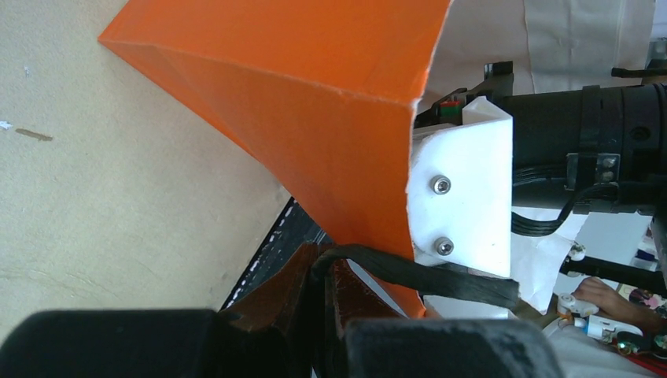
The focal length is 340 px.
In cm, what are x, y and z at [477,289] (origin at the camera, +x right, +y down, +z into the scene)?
(4.2, 2.9, 10.2)

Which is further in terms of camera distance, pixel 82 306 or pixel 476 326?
pixel 82 306

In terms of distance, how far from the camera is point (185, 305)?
338 millimetres

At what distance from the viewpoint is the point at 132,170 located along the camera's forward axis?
0.269 meters

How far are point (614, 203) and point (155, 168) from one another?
30.2 cm

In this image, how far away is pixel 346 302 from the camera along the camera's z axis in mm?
83

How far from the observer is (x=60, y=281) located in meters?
0.260

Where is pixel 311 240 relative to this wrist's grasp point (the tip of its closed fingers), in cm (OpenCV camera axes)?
(-2.6, 3.5, 27.4)

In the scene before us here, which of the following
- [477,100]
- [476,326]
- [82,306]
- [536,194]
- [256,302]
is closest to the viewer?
[476,326]

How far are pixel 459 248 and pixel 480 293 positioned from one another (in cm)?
1.5

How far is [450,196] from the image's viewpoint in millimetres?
94

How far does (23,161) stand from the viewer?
0.737ft

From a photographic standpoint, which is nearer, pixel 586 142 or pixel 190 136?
pixel 586 142

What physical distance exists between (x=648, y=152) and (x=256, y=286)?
14.09 inches

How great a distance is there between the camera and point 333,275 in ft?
0.347

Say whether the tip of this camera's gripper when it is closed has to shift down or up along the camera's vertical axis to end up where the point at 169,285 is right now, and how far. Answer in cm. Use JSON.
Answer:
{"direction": "down", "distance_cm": 6.4}

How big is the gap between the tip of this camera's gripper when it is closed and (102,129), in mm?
207

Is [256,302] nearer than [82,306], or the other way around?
[256,302]

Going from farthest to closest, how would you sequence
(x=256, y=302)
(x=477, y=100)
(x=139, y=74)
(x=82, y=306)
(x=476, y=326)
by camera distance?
(x=82, y=306) → (x=139, y=74) → (x=477, y=100) → (x=256, y=302) → (x=476, y=326)

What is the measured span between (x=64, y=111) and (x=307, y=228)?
0.841 ft

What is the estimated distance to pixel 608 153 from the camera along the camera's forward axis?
12.9 cm

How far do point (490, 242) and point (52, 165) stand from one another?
11.14 inches

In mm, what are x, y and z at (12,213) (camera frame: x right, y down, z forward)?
(-223, 14, 230)

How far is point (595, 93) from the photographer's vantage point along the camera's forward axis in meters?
0.137

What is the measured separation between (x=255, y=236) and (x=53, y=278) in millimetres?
171

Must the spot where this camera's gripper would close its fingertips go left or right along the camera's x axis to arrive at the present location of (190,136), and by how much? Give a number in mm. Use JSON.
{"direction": "left", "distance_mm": 120}

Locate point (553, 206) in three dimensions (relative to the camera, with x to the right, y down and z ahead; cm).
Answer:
(9.7, 0.6, 15.2)
